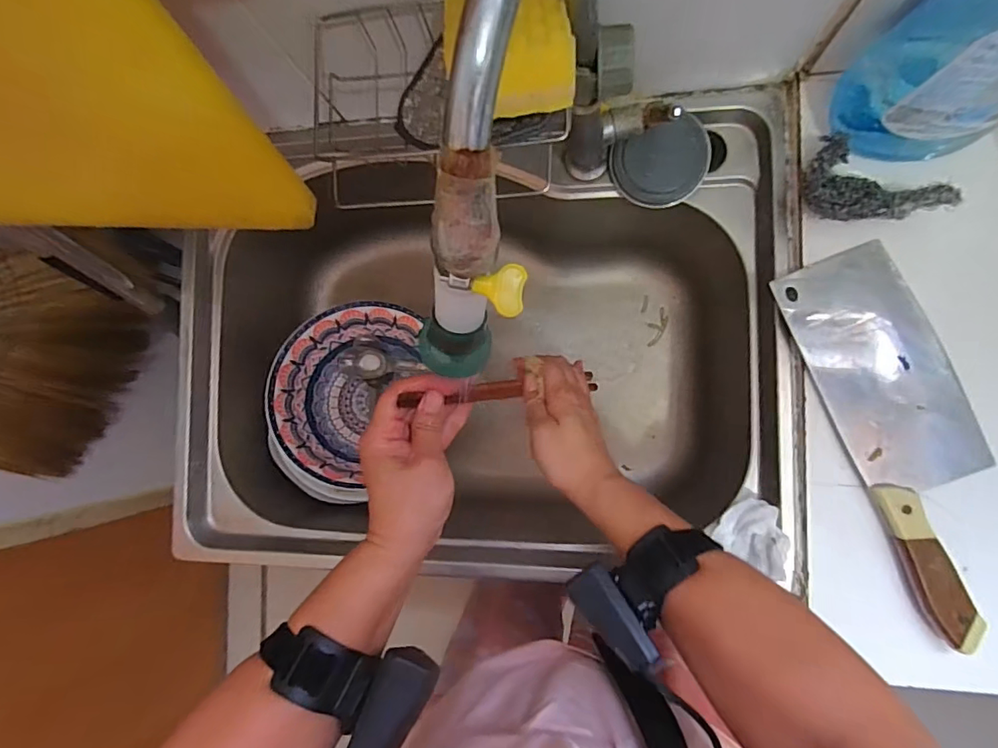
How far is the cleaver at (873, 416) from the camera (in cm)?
40.0
